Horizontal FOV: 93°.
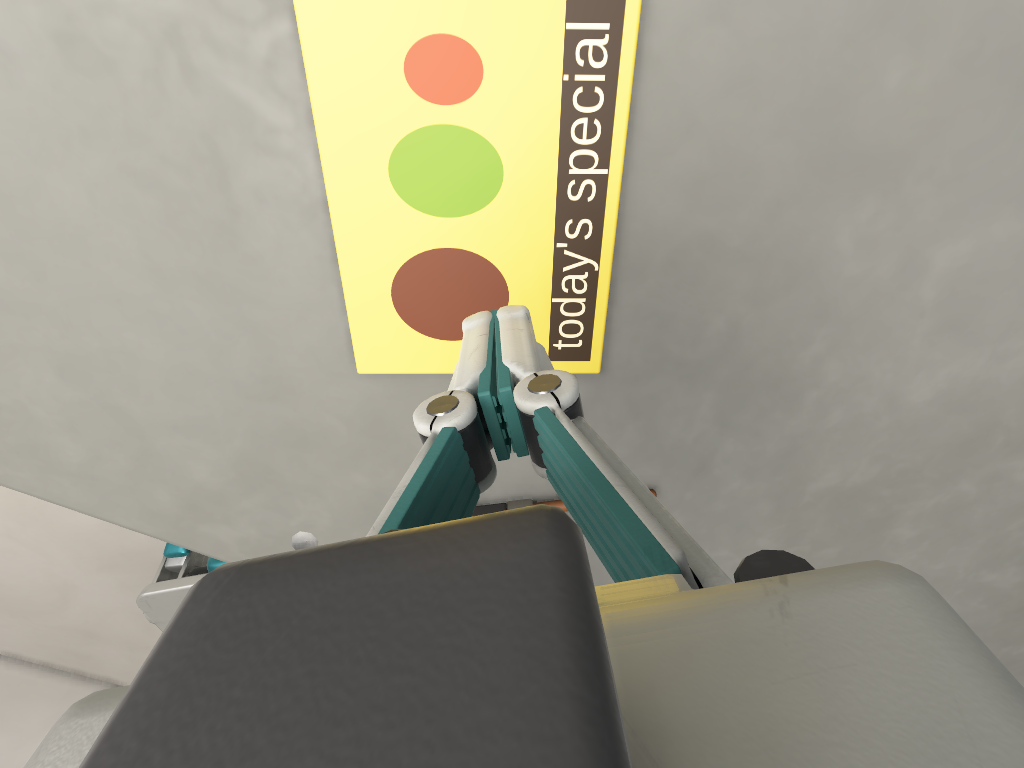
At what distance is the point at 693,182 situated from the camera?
335mm

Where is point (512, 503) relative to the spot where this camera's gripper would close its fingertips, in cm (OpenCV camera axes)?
(0.4, 12.6, 30.2)

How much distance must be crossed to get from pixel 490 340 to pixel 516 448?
3.8 centimetres

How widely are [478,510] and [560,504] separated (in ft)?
0.260

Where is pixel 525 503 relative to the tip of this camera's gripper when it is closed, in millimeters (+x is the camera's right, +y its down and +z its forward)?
(16, 125, 300)

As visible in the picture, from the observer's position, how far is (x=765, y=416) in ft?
1.426

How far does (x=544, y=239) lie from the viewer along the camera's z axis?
13.67 inches

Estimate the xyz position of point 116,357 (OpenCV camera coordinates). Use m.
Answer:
(-0.319, -0.021, 0.395)

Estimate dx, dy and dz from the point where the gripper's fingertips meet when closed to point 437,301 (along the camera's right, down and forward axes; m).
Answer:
(-0.053, -0.053, 0.197)

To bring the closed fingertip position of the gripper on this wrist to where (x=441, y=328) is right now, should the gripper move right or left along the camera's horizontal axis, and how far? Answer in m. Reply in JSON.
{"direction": "left", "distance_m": 0.051}

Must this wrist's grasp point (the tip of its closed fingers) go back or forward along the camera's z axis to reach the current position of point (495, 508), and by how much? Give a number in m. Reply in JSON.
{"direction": "forward", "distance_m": 0.299}

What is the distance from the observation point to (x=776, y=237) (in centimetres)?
35.5

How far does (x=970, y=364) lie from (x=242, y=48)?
0.589m

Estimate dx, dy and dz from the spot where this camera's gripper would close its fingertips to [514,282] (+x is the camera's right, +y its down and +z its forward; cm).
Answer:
(0.5, -6.6, 19.0)

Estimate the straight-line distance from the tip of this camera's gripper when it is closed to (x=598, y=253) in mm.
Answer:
210

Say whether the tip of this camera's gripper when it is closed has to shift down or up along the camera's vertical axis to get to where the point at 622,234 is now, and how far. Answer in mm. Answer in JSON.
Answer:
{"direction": "up", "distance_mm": 98}

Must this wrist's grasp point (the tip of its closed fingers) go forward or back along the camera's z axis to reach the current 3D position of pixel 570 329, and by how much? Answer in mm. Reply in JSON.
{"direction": "forward", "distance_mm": 210}

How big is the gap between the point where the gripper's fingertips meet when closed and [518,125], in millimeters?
208

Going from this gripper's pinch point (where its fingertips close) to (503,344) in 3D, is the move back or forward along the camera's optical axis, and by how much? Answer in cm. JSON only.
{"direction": "back", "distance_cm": 2.1}

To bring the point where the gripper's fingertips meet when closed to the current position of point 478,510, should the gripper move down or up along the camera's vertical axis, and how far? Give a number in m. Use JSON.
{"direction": "down", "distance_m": 0.132}
